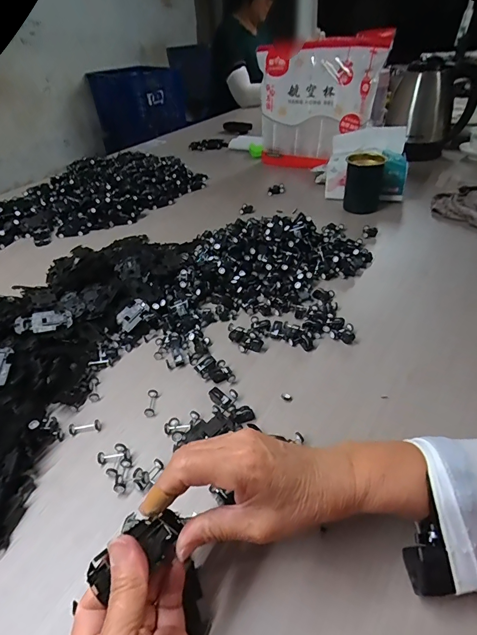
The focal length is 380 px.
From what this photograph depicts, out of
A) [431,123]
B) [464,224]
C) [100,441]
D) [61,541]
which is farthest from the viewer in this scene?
[431,123]

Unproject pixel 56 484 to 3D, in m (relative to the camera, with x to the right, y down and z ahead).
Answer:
(-0.172, 0.158, 0.358)

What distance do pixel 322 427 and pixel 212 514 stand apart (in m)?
0.171

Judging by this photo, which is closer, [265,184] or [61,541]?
[61,541]

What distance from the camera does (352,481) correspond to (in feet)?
0.857

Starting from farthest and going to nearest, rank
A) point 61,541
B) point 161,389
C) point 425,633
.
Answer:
point 161,389
point 61,541
point 425,633

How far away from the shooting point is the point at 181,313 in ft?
1.728

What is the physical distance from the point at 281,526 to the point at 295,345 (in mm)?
261

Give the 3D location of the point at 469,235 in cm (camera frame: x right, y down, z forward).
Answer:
(42.0, -15.0, 68.9)

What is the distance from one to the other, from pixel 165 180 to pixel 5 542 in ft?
2.634

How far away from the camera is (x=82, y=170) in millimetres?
918

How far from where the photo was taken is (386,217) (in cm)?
76.6

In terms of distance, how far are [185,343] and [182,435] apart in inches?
5.57

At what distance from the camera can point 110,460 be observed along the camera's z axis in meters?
0.371

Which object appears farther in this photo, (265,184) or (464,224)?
(265,184)

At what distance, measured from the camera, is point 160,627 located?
24.6 cm

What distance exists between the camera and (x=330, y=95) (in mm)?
900

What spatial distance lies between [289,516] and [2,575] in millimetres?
240

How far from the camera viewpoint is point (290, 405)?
1.351ft

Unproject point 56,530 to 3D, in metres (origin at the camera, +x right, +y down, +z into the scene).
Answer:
(-0.156, 0.183, 0.325)

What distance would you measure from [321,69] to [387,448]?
90.2cm

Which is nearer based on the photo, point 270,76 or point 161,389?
point 161,389

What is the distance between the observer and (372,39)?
2.668ft
